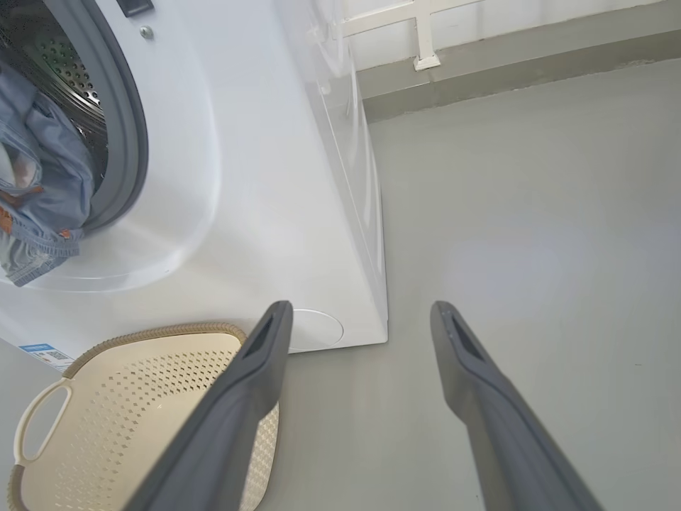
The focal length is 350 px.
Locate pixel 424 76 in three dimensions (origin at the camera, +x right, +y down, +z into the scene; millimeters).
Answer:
(233, -489, 933)

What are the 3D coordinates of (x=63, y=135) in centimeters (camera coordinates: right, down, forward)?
(-26.8, -11.6, 33.5)

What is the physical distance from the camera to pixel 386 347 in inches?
19.65

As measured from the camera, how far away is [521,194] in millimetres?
632

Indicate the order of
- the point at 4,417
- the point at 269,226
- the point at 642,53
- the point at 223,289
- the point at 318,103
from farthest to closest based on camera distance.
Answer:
the point at 642,53, the point at 4,417, the point at 223,289, the point at 269,226, the point at 318,103

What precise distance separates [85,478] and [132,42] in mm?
517

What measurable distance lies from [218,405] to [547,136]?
0.86 metres

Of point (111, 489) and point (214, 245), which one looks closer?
point (214, 245)

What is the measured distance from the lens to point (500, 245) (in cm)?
56.6

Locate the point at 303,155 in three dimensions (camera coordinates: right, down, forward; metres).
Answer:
(-0.029, -0.082, 0.284)

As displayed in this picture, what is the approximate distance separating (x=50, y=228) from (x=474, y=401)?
41.6cm

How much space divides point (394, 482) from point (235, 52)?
1.436 feet

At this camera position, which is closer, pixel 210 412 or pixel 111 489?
pixel 210 412

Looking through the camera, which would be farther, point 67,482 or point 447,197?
point 447,197

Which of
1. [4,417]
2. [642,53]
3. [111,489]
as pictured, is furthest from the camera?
[642,53]

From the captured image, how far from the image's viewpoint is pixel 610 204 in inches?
21.72

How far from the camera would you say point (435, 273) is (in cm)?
56.6

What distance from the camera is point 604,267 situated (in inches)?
18.97

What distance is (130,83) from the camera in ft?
0.88

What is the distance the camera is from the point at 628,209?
536mm

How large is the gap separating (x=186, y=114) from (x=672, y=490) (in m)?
0.55

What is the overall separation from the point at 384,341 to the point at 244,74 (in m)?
0.37

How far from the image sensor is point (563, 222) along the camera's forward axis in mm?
558
